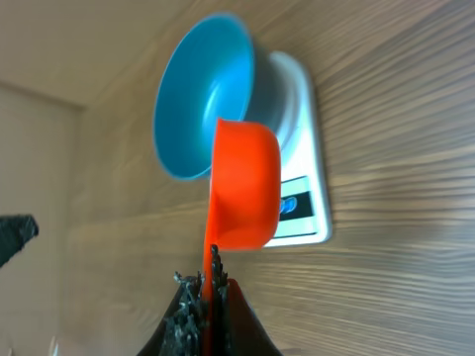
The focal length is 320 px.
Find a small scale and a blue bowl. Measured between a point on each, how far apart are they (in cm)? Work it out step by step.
Small scale: pixel (304, 227), depth ~ 30.1 cm
Blue bowl: pixel (220, 83), depth ~ 38.4 cm
Difference in the image plane ~ 17.8 cm
Depth difference = 38.4 - 30.1 = 8.3 cm
Straight-line distance = sqrt(difference in the image plane**2 + depth difference**2) = sqrt(17.8**2 + 8.3**2) = 19.6 cm
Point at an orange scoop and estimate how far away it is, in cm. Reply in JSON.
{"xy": [244, 201], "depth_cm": 12.5}
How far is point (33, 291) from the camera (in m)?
0.873
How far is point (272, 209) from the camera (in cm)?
13.0
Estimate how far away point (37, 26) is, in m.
0.637
